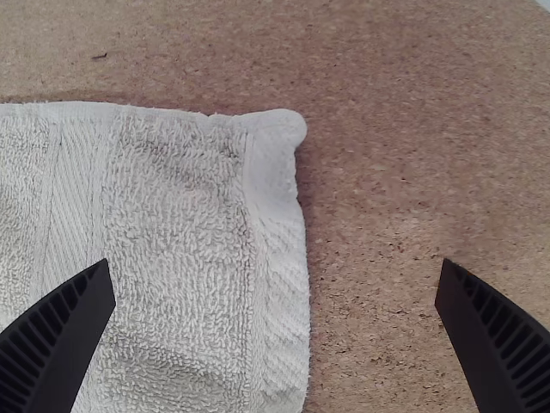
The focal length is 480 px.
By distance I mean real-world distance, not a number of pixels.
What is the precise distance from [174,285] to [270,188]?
38 millimetres

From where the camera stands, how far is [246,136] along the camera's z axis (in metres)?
0.13

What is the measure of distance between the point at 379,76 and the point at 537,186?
6.1 cm

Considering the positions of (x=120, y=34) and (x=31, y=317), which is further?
(x=120, y=34)

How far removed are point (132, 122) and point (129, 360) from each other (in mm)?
72

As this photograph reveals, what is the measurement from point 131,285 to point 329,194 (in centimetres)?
6.3

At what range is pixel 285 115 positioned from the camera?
13.2 cm

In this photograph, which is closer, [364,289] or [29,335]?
[29,335]

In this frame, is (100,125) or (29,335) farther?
(100,125)

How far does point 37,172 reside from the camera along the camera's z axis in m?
0.14

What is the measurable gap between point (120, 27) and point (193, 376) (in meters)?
0.12

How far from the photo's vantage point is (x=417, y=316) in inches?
5.02

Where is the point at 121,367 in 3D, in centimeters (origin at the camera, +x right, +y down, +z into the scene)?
(-4.8, 4.5, 12.8)

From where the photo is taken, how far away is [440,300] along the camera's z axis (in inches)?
4.94

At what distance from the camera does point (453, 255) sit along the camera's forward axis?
0.421 ft

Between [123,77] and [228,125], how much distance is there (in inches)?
1.60

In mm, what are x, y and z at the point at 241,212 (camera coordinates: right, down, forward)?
(-11, -1, 131)

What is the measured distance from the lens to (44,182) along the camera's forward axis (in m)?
0.14

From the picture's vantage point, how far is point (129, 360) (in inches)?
5.05

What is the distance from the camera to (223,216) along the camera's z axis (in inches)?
5.19

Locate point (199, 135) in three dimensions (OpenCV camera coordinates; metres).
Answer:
(-0.024, -0.024, 0.135)
